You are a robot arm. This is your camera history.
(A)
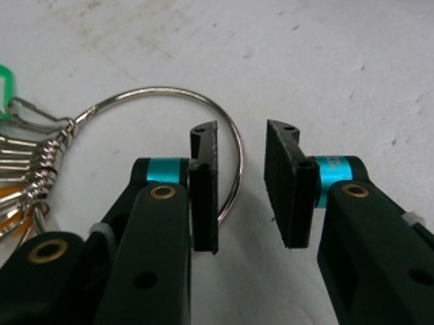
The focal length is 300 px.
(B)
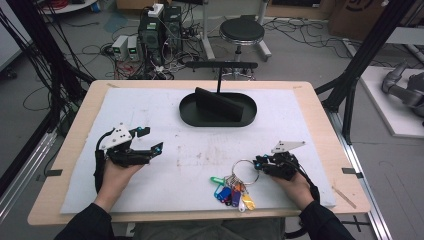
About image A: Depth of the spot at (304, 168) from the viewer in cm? Roughly 7.4 cm.
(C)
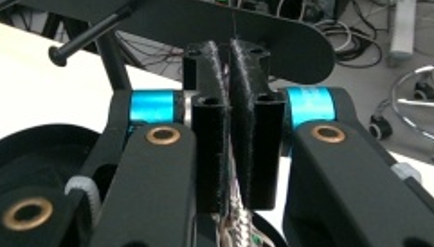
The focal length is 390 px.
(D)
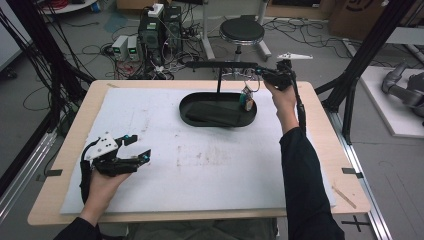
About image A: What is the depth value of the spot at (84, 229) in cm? Roughly 11.5 cm.
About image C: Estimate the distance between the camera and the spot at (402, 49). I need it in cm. Roughly 136.0 cm.
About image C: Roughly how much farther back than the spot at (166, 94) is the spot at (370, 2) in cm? Roughly 164.0 cm.
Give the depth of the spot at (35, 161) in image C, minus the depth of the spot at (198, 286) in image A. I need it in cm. 25.1 cm.
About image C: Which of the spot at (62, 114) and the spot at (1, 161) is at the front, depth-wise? The spot at (1, 161).
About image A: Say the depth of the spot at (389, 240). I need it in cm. Roughly 5.6 cm.
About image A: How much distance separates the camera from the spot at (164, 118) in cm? Roughly 13.7 cm.
